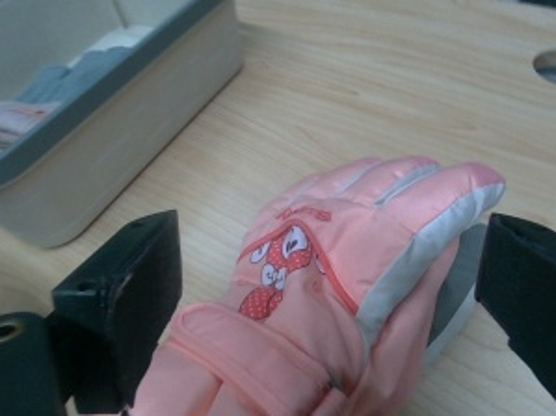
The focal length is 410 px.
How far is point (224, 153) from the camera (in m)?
0.319
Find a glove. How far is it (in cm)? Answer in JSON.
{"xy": [333, 303], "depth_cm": 15.0}
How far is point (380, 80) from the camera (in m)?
0.349
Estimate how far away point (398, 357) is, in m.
0.158
